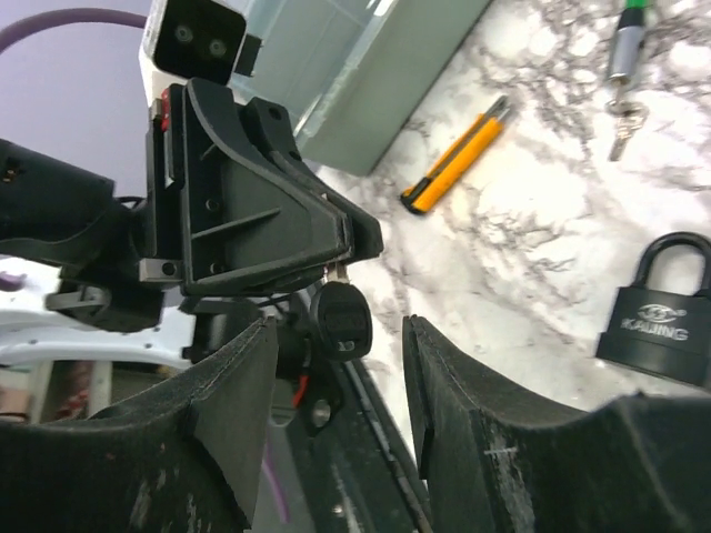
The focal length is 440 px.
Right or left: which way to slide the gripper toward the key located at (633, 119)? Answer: right
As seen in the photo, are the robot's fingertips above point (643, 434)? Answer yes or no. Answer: yes
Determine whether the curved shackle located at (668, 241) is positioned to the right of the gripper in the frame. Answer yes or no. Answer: yes
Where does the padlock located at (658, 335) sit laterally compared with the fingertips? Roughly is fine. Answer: 17 centimeters to the right
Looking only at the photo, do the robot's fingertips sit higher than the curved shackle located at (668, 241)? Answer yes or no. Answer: no
